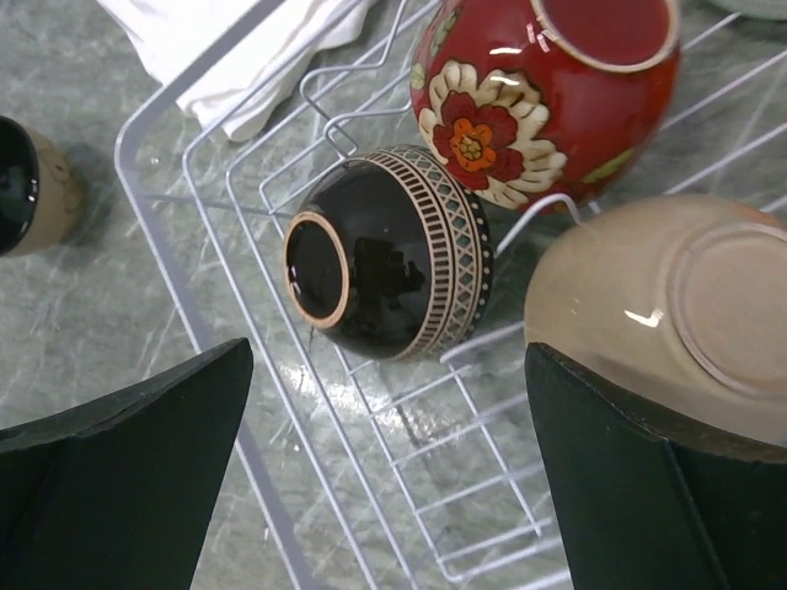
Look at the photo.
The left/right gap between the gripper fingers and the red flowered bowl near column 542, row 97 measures 0.054 m right.
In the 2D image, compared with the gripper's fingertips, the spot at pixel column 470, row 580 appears lower.
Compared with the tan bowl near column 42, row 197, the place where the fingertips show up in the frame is lower.
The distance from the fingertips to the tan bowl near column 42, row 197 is 0.349 m.
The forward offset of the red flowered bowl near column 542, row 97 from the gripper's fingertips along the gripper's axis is 0.082 m.
